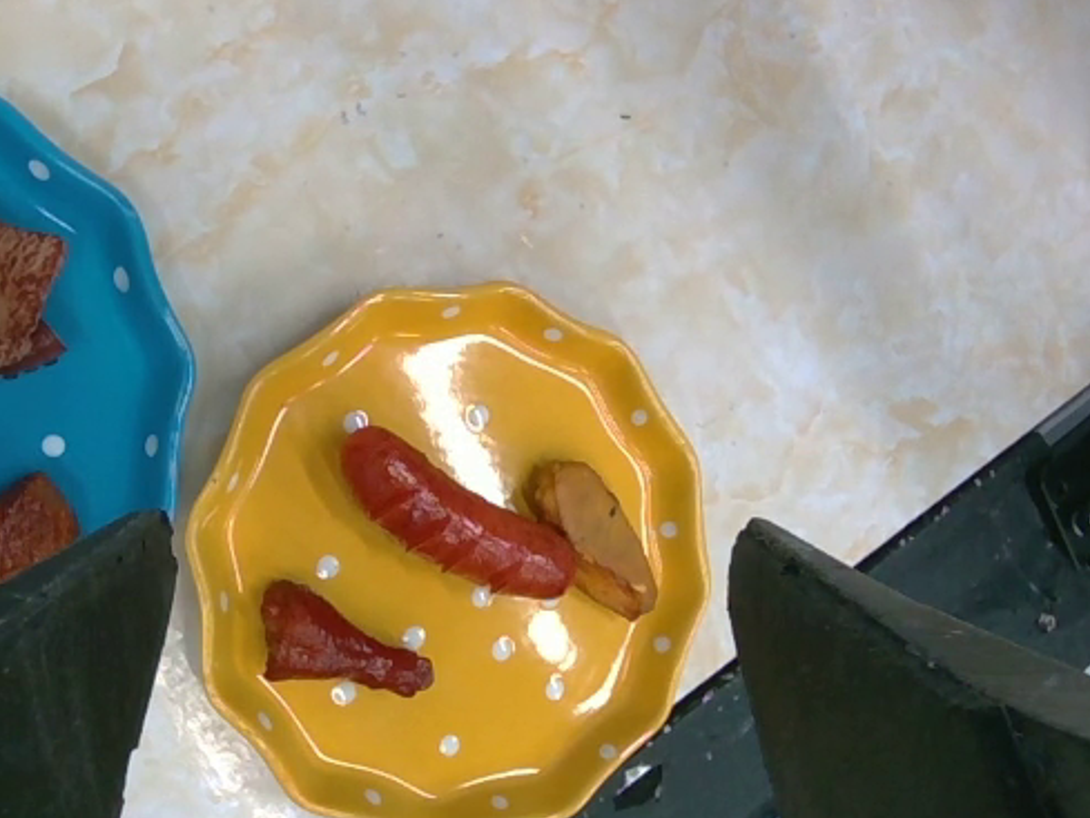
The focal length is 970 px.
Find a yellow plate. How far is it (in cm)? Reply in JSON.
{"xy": [507, 386], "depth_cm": 36.1}
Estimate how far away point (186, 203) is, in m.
0.33
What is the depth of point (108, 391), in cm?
30.9
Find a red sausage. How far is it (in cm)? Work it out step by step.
Position in the image: (493, 547)
Edge pixels: (341, 456), (565, 589)
Apparent size = sqrt((565 - 341)**2 + (589 - 456)**2) = 261 px
Actual size ~ 9.1 cm
Distance from the camera = focal length * actual size / apparent size = 970 * 9.1 / 261 = 33.8 cm
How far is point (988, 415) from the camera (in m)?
0.46
